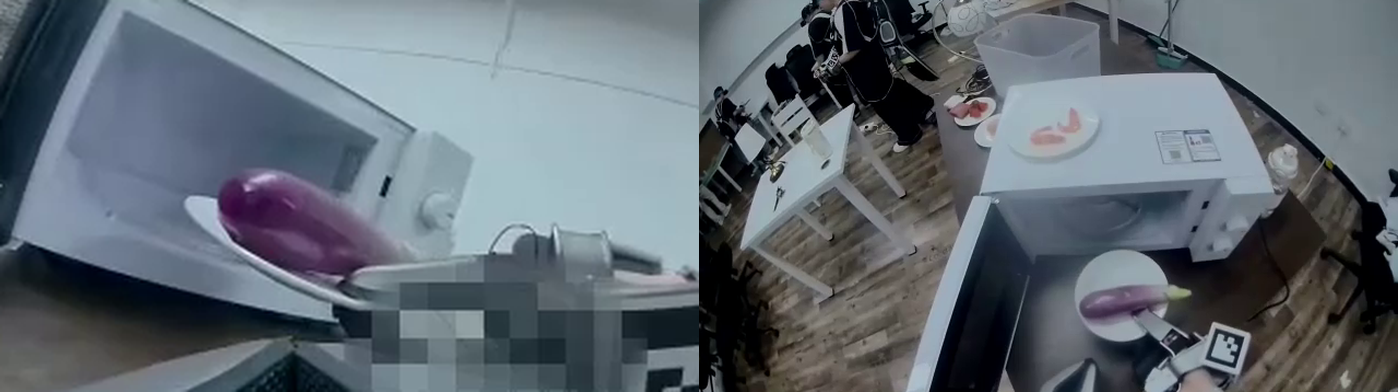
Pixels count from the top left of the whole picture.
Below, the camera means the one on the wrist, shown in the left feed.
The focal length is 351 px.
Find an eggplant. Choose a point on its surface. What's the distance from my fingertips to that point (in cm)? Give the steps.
Where the fingertips would meet: at (328, 323), depth: about 11.0 cm
Eggplant: at (289, 220), depth: about 17.8 cm
Forward = object depth - fingertip depth = 17.8 - 11.0 = 6.8 cm
Right of the fingertips: about -1.6 cm
Down from the fingertips: about -2.3 cm
Straight-line distance = sqrt(forward^2 + right^2 + down^2) = sqrt(6.8^2 + (-1.6)^2 + (-2.3)^2) = 7.4 cm
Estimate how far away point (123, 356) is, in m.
0.196
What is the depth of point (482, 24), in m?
2.224
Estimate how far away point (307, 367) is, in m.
0.091
